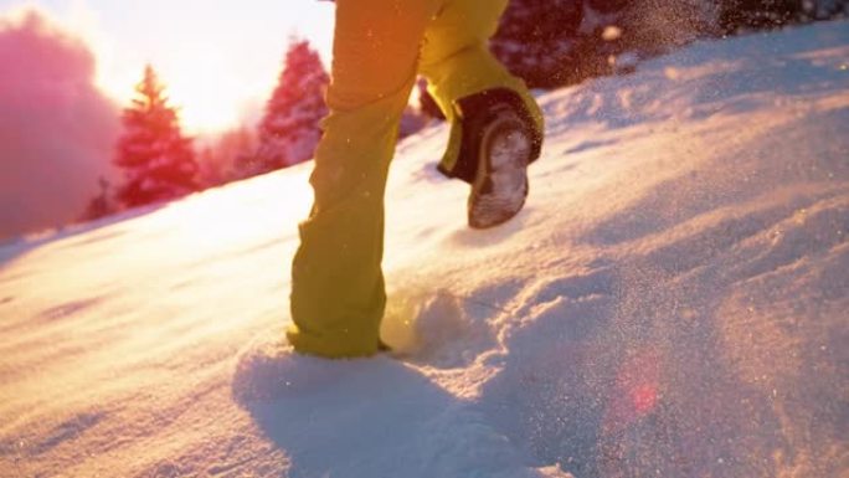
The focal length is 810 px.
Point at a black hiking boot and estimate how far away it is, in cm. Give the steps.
Location: (497, 155)
Edge pixels: (493, 226), (498, 90)
Span in pixels = sqrt((498 - 493)^2 + (226 - 90)^2) = 136 px
Physical span: about 28.0 cm
Distance from the camera = focal length * physical span / span in pixels = 810 * 28.0 / 136 = 166.8 cm
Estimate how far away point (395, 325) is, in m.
1.659
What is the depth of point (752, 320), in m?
1.533
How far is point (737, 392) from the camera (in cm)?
149.9
